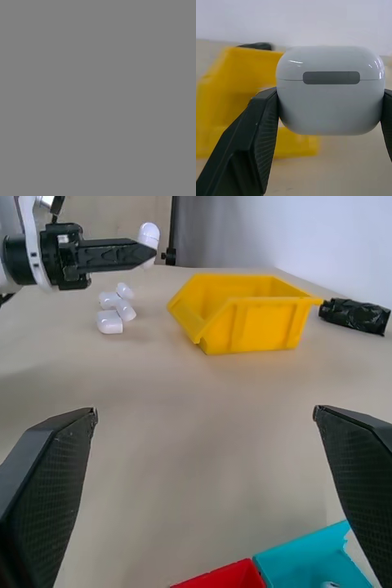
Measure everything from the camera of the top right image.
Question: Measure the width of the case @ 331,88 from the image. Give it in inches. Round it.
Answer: 2

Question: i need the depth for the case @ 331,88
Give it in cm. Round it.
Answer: 9

